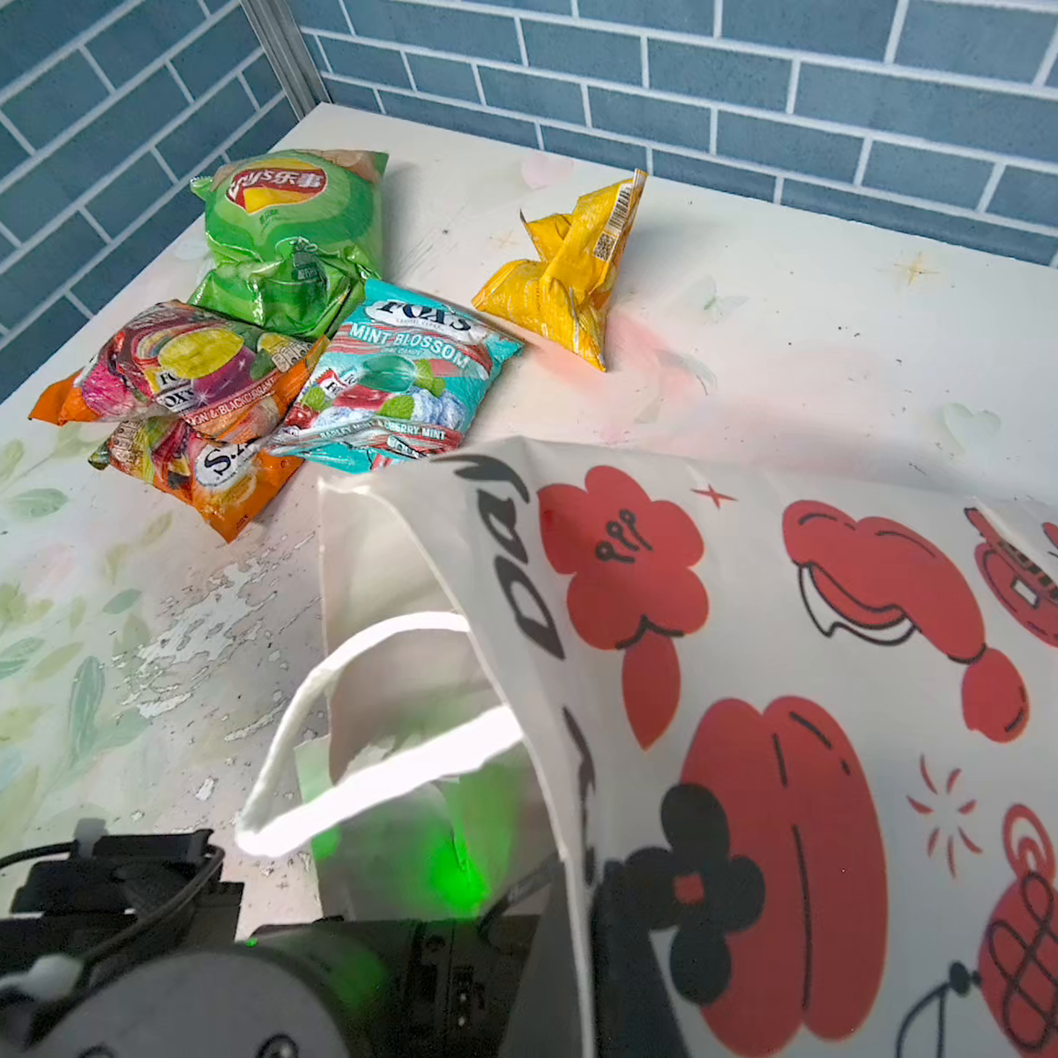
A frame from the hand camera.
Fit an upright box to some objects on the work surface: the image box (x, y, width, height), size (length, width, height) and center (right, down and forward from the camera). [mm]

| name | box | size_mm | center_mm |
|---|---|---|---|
| teal candy bag | [266, 279, 255, 194] | [141, 119, 50] | [-89, -85, 433] |

